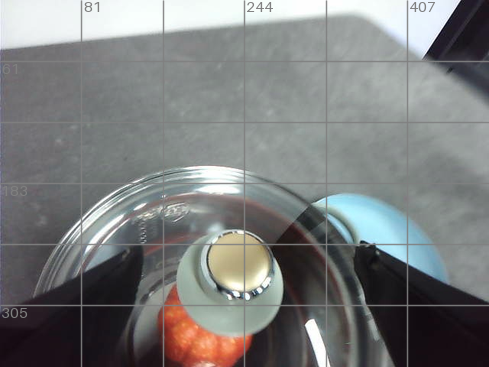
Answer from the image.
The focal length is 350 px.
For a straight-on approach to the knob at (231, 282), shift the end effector 0.011 m to the left and 0.053 m down.
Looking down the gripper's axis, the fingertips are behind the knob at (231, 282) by 0.054 m.
